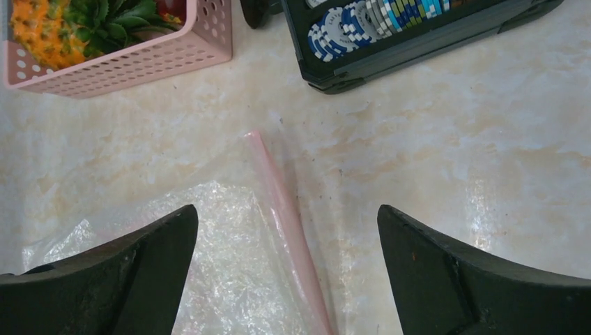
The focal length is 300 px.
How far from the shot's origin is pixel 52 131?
0.459m

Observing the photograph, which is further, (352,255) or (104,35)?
(104,35)

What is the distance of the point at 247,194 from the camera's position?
0.330 metres

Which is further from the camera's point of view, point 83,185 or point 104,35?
point 83,185

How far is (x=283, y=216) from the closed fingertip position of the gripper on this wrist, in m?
0.169

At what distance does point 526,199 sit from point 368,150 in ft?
0.438

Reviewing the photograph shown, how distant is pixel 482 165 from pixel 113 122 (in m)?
0.443

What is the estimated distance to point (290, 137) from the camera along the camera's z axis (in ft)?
1.042

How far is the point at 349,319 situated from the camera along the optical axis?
11.26 inches

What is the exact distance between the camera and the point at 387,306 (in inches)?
10.80

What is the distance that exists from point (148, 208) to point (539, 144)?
1.341ft

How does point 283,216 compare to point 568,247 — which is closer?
point 568,247

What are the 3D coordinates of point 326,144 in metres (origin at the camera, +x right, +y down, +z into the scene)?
(0.031, -0.025, 0.303)

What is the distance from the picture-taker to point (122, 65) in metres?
0.328

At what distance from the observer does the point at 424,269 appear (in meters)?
0.098

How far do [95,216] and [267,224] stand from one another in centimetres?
26.7

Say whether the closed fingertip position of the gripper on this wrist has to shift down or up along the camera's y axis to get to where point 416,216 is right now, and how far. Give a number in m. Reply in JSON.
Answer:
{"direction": "down", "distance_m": 0.022}

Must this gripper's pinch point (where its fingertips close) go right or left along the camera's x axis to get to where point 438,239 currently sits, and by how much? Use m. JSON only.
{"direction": "right", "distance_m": 0.052}

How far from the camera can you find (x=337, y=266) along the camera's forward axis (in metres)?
0.292

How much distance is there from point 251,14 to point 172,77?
135 millimetres

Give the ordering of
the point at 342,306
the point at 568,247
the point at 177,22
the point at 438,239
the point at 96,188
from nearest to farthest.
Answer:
the point at 438,239 < the point at 568,247 < the point at 342,306 < the point at 177,22 < the point at 96,188

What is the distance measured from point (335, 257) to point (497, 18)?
0.779 feet

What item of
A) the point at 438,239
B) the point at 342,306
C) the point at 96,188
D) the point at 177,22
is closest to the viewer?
the point at 438,239

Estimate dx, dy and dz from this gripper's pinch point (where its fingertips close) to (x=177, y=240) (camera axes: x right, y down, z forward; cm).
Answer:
(-4.3, 0.8, -2.9)

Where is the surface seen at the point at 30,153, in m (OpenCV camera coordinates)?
(-0.425, -0.025, 0.476)

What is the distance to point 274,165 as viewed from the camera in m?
0.322

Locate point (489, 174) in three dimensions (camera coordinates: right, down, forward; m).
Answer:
(0.163, 0.004, 0.251)
